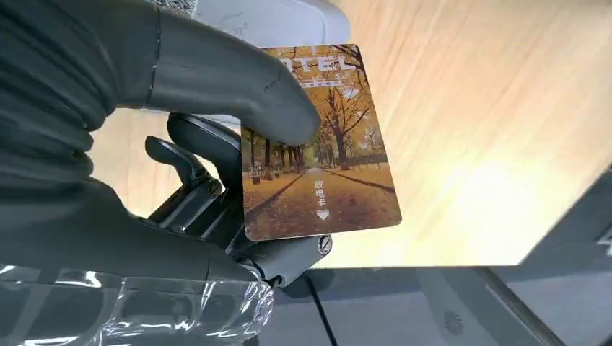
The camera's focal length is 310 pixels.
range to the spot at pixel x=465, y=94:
0.274 m
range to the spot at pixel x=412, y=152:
0.290 m
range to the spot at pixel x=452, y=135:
0.298 m
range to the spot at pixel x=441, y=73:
0.250 m
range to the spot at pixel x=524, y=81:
0.295 m
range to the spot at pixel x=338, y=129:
0.120 m
